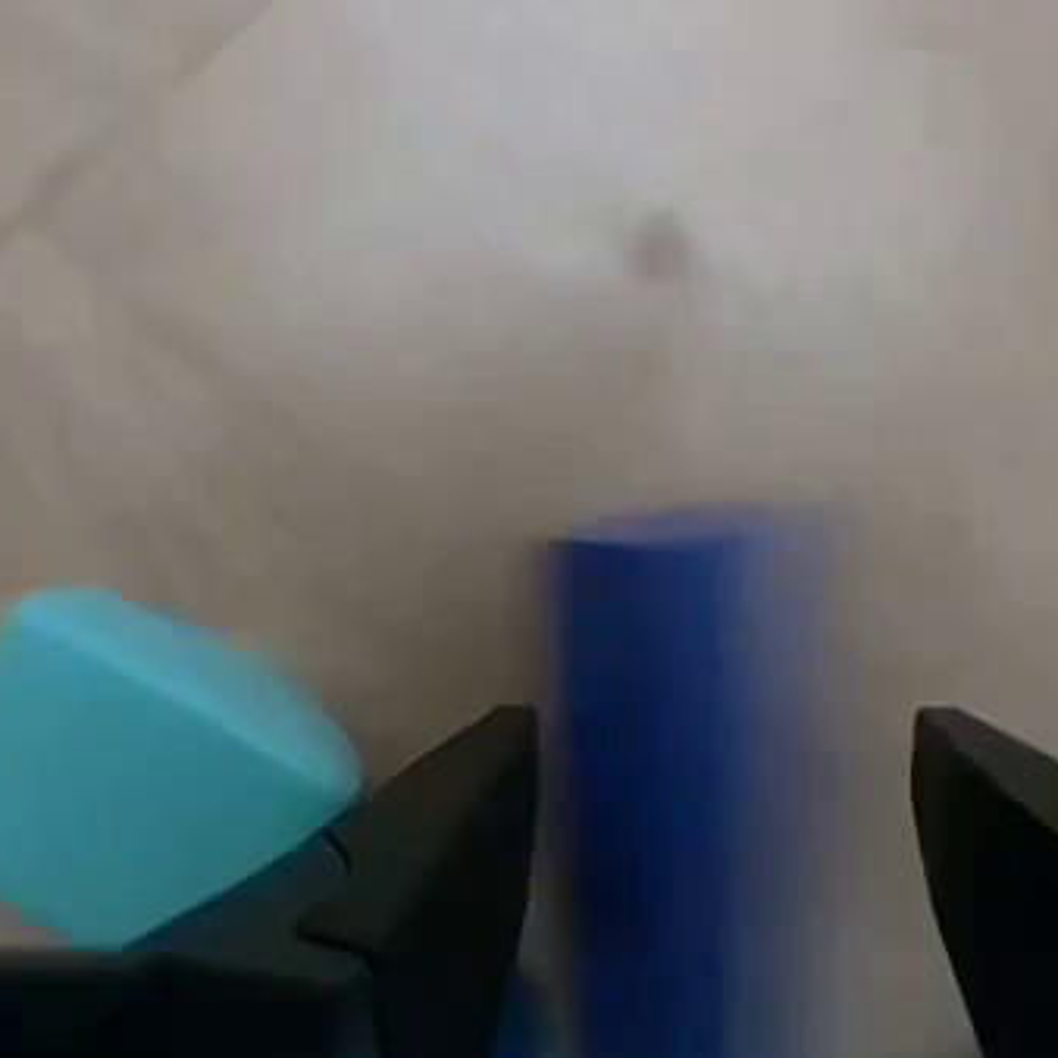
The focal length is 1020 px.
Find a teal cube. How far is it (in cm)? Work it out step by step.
Position in the image: (107, 768)
Endpoints: (49, 925), (212, 632)
Span in pixels = √((212 - 49)² + (925 - 632)²) = 335 px
Actual span ≈ 3.3 cm
Distance from the camera = focal length · actual span / span in pixels = 1020 · 3.3 / 335 = 10.0 cm
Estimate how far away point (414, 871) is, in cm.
6.8
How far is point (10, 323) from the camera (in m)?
0.11
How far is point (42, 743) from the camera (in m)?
0.10
